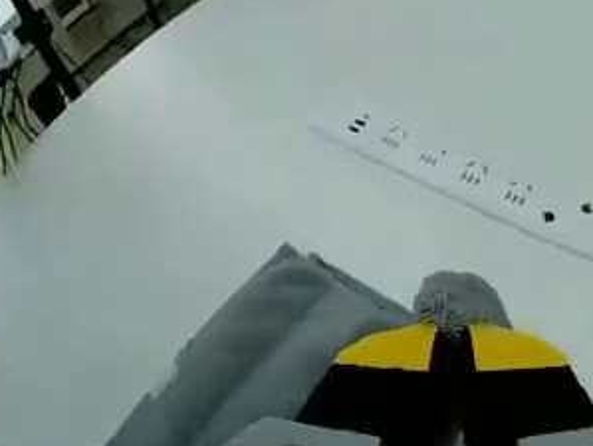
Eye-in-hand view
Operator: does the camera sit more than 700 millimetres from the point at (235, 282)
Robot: No
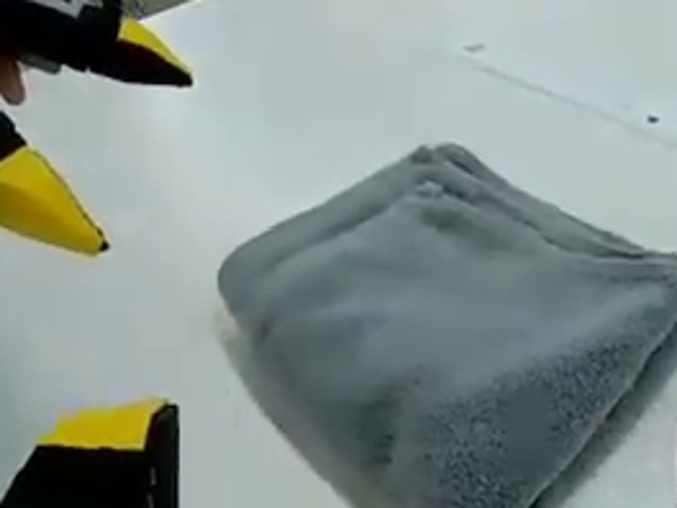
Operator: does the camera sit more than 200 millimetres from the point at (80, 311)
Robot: Yes
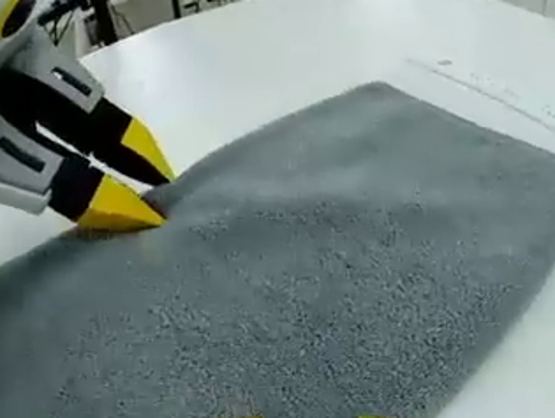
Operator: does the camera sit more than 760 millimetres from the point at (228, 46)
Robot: No
